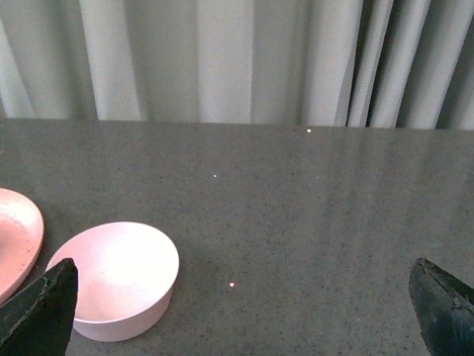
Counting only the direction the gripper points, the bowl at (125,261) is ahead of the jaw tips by 0.254 meters.
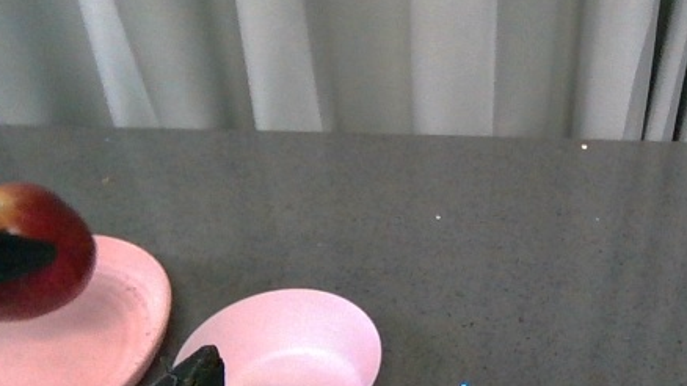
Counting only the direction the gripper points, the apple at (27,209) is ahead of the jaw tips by 0.236 meters.
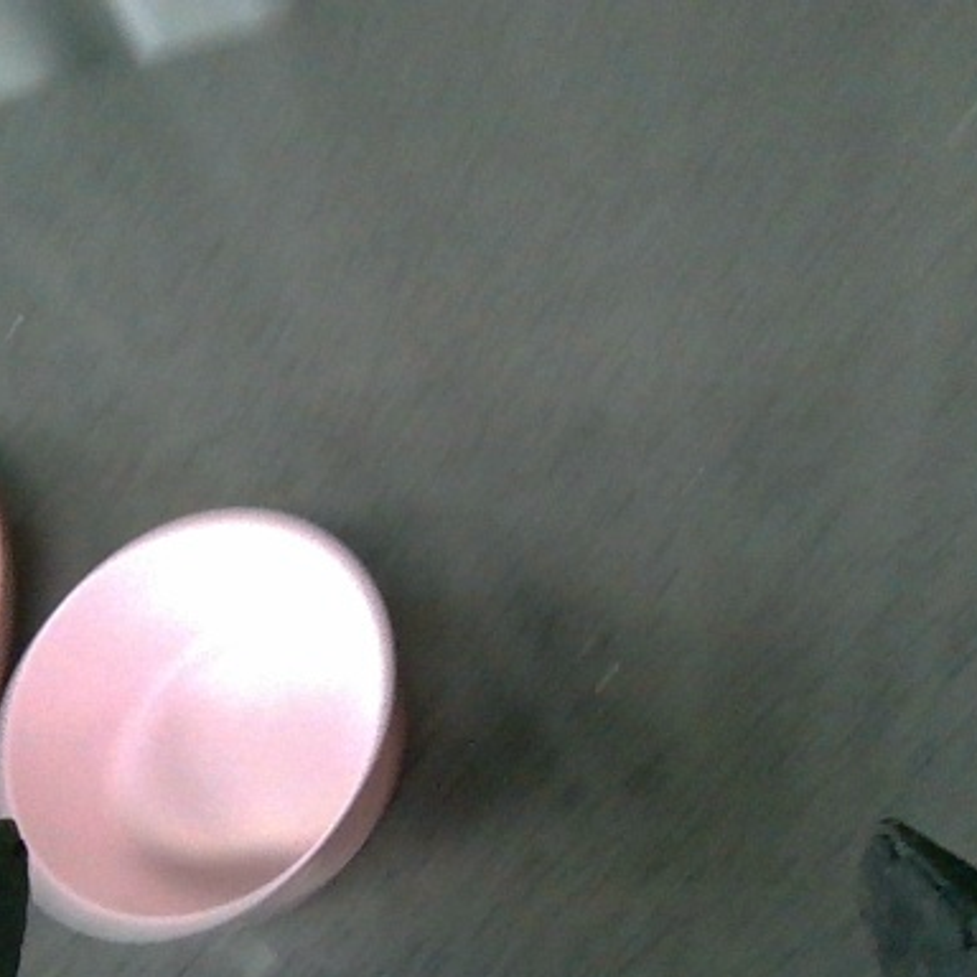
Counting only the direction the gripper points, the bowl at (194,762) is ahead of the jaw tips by 0.184 meters.
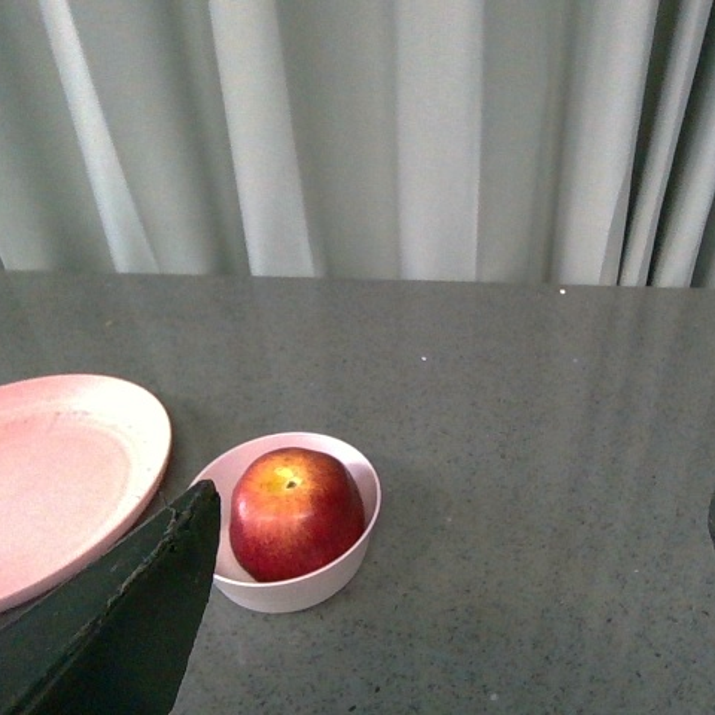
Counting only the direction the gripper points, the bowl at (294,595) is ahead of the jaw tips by 0.151 meters.
